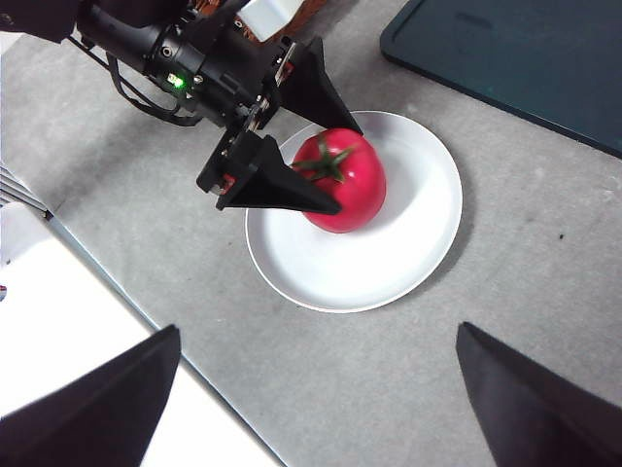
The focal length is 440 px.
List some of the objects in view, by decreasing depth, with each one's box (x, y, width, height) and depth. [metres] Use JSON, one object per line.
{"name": "dark green tray", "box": [380, 0, 242, 158], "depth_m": 0.370}
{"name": "white plate", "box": [246, 111, 216, 202], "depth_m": 0.355}

